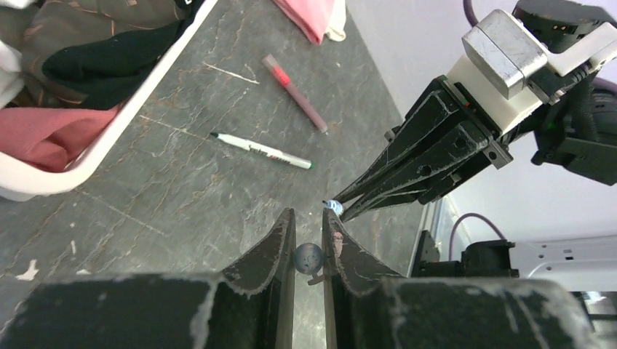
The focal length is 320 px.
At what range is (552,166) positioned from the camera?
2.139 feet

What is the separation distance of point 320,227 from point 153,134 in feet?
0.68

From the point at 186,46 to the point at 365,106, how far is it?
332mm

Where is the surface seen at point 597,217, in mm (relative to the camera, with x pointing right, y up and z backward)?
(616, -92, -675)

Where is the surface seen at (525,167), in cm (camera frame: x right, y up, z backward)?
(45.8, 1.7, -67.4)

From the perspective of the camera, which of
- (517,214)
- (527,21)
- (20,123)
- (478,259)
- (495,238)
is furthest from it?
(495,238)

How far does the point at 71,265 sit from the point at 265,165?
0.18 m

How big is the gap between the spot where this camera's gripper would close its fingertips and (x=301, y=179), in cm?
21.7

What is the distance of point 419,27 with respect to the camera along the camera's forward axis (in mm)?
597

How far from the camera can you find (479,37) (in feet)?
0.57

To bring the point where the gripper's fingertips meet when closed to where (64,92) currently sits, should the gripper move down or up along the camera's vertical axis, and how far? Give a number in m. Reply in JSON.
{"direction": "up", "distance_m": 0.051}

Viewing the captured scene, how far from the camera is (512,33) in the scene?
0.17m

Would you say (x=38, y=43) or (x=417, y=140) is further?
(x=417, y=140)

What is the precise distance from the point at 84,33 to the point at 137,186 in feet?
0.39

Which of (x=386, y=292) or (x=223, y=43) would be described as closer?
(x=386, y=292)

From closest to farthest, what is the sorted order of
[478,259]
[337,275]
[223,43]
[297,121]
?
[337,275], [223,43], [297,121], [478,259]

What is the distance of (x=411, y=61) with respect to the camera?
63.7cm

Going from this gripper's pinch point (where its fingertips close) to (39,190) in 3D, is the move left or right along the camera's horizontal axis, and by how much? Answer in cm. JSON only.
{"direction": "left", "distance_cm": 10.1}

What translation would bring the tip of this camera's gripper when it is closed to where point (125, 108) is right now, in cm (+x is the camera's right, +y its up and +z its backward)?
(-8.7, 5.0, 0.1)

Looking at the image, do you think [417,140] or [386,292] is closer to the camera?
[386,292]

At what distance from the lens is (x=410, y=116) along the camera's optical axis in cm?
24.0

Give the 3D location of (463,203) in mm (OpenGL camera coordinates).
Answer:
(374, -71, -779)

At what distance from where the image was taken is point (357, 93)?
1.751 feet

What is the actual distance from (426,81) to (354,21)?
0.627 feet

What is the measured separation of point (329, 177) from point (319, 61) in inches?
6.97

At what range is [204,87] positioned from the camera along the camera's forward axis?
0.29 metres

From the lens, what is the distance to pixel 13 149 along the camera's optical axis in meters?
0.12
